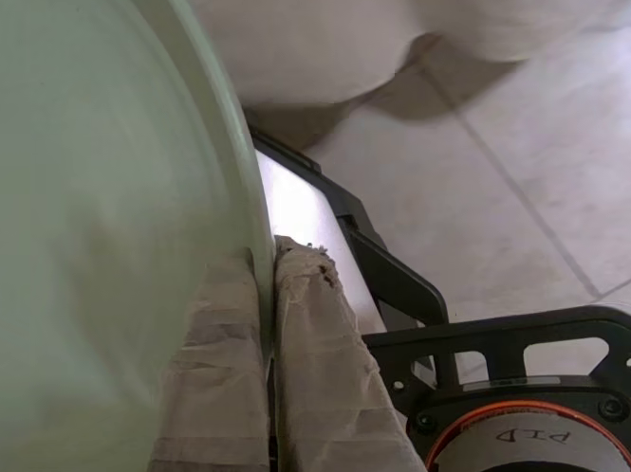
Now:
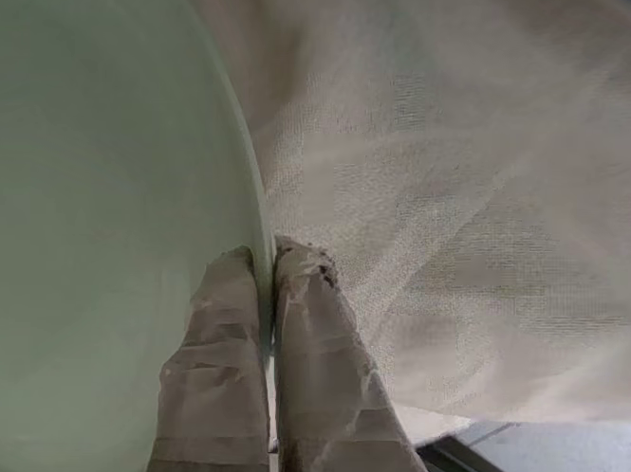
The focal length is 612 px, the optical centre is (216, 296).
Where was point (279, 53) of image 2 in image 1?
out of view
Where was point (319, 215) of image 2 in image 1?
out of view
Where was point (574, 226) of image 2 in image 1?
out of view
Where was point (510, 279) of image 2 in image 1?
out of view
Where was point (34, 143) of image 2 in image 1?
out of view
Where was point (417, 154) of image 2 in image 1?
out of view
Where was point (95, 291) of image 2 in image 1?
out of view
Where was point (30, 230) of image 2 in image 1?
out of view
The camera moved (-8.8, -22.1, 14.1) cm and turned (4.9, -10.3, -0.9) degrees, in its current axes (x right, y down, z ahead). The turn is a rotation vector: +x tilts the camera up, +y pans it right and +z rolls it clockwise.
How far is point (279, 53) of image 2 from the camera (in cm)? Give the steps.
Match in image 1: out of view, so can't triangulate
Estimated depth ≈ 16.5 cm
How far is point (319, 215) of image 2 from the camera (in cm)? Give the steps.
Match in image 1: out of view, so can't triangulate
Estimated depth ≈ 17.2 cm
